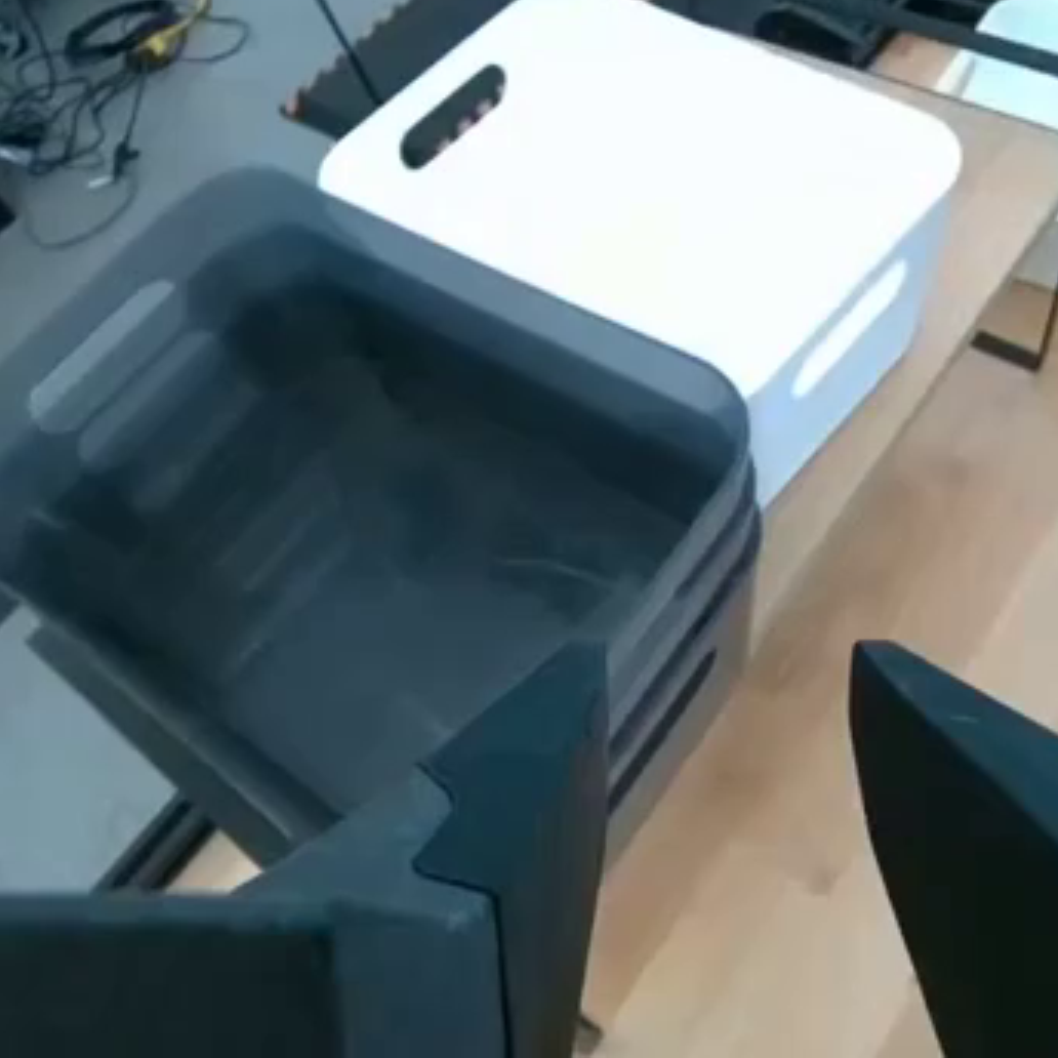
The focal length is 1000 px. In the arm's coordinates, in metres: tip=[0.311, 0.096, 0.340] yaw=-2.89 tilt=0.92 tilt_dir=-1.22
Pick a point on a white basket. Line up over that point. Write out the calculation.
White basket: pixel (662, 201)
Where the gripper would land: (783, 1022)
Offset right in the image ≈ -0.016 m
Offset up in the image ≈ 0.196 m
Image right, in the arm's axes = (cos(yaw), sin(yaw)) = (cos(-2.89), sin(-2.89)) = (-0.969, -0.249)
Image up, in the arm's axes = (-sin(yaw), cos(yaw)) = (0.249, -0.969)
Move = offset right × image right + offset up × image up = -0.016 × (-0.969, -0.249) + 0.196 × (0.249, -0.969) = (0.064, -0.186) m
New position = tip + move = (0.311, 0.096) + (0.064, -0.186) = (0.375, -0.090) m
Distance to move = √(0.064² + (-0.186)²) = 0.197 m
Lined up before the move (within 0.02 m)? 0.197 ≥ 0.02, so no
